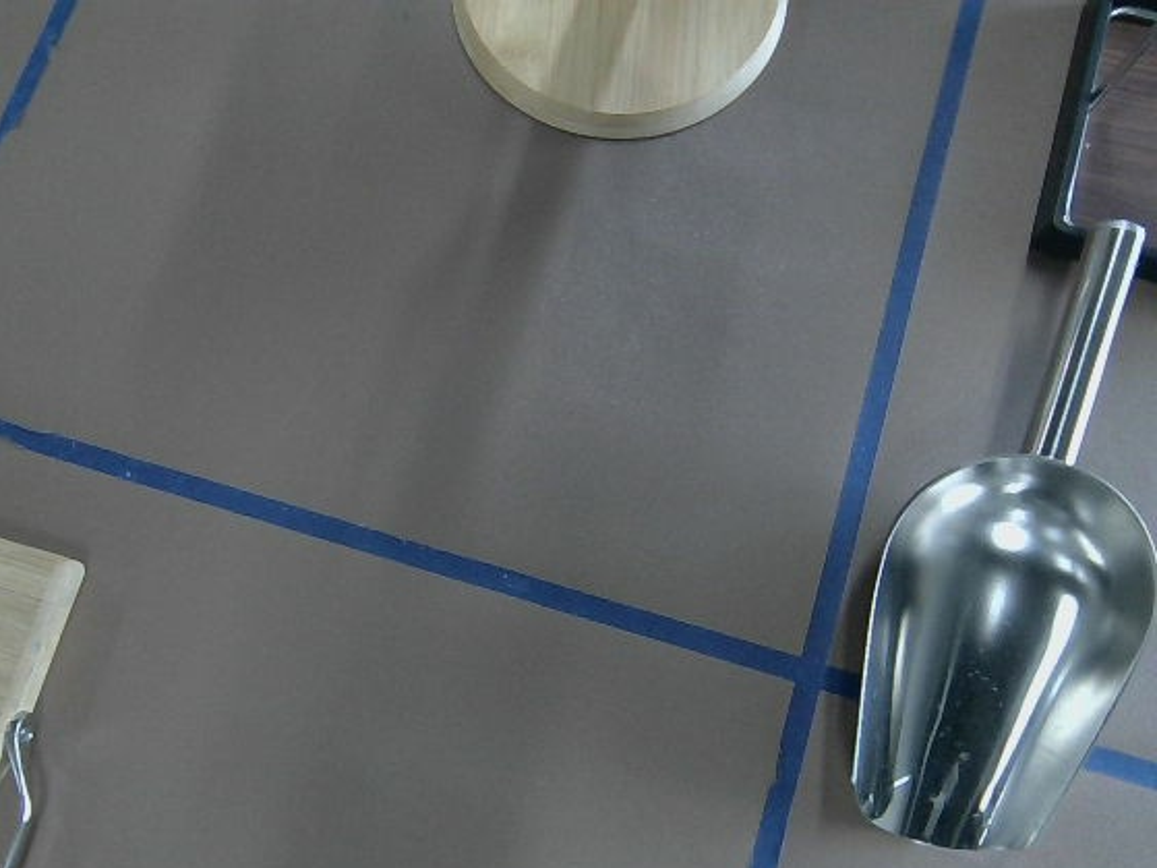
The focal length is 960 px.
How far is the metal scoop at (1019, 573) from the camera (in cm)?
35.6
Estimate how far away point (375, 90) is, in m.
0.428
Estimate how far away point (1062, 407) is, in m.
0.349
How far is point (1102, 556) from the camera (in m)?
0.336
